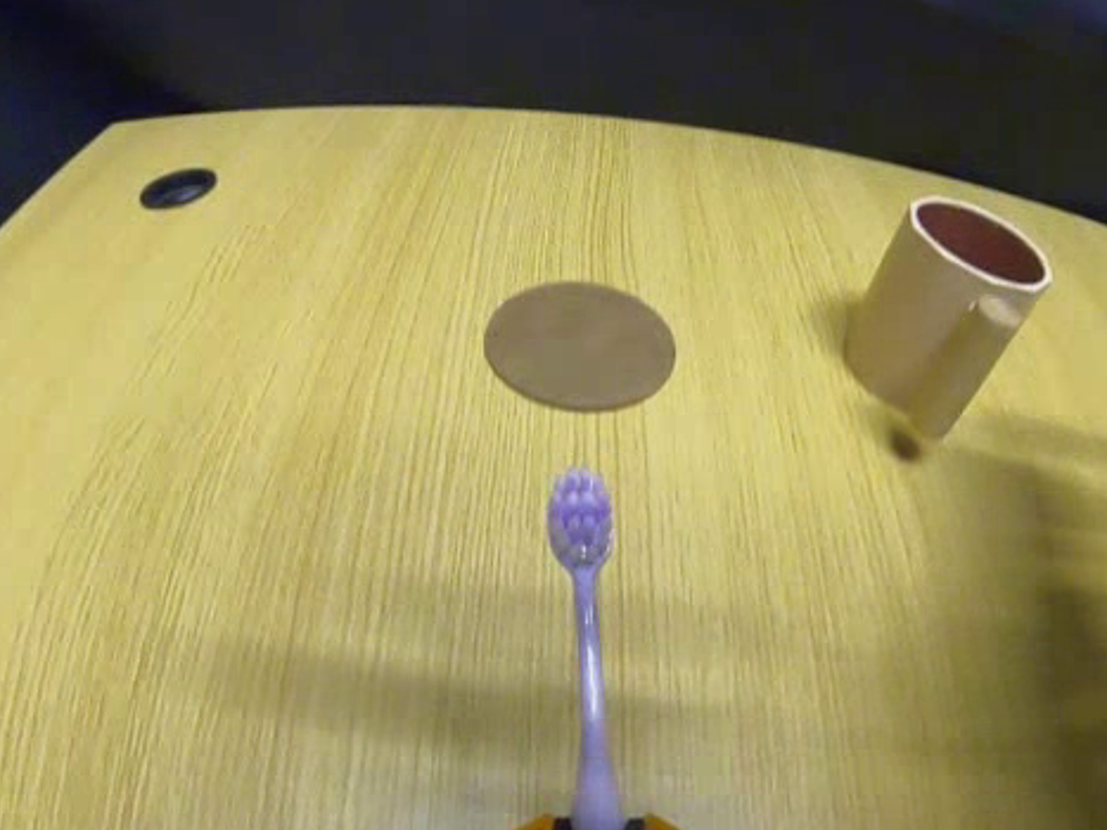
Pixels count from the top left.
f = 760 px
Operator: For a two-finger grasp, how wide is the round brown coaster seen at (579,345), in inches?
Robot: 3.5 inches, roughly.
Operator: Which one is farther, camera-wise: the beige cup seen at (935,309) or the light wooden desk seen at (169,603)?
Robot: the beige cup
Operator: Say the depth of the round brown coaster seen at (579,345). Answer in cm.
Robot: Somewhere near 34.7 centimetres.
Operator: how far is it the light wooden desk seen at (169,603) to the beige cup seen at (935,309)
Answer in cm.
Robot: Somewhere around 34.0 centimetres.
